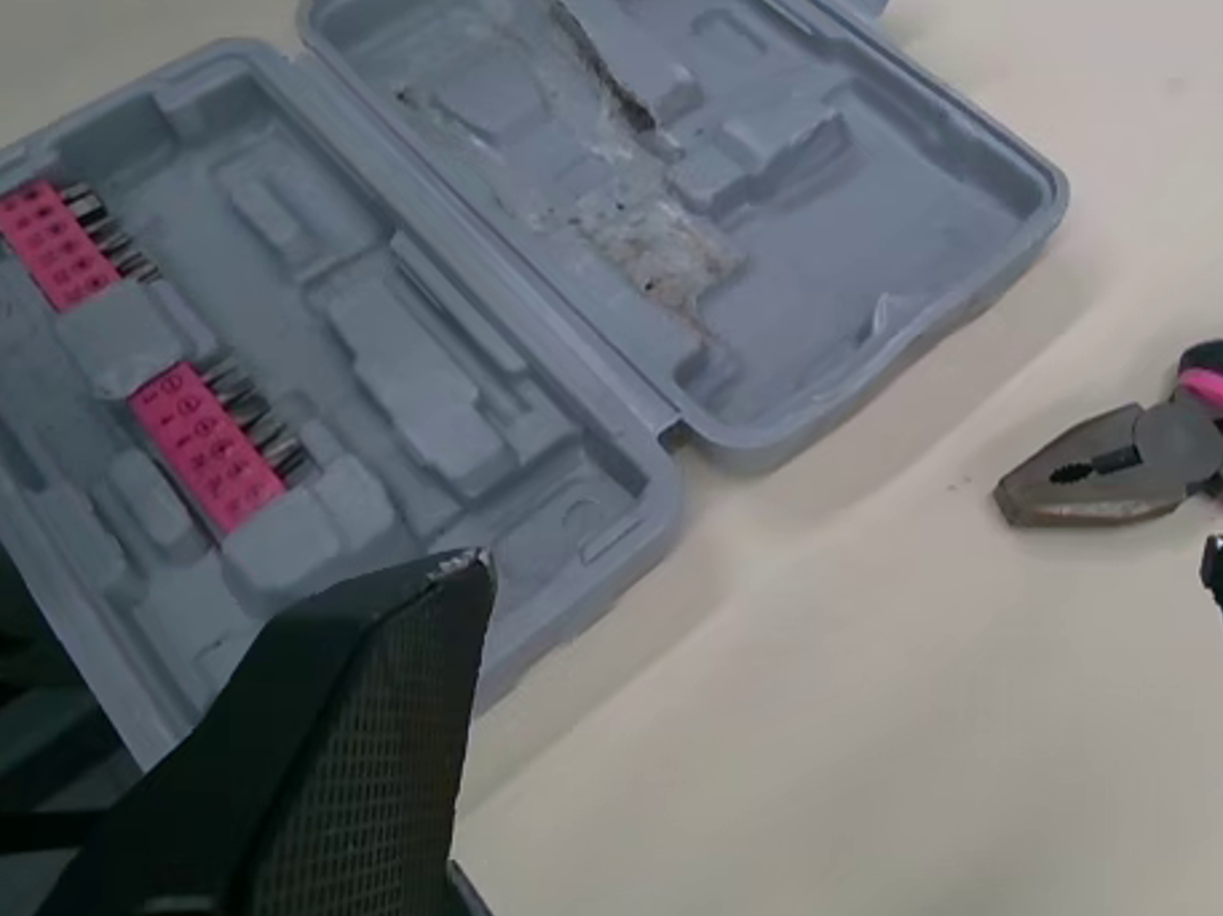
Q1. How wide is the scuffed red tape measure near (x=212, y=453), for grasping purposes?
A1. 0.6 inches

Q2. Range to the pliers?
A2. 9.4 inches

Q3. How distant is the pliers near (x=1122, y=467) from the scuffed red tape measure near (x=212, y=453)?
A3. 8.1 inches

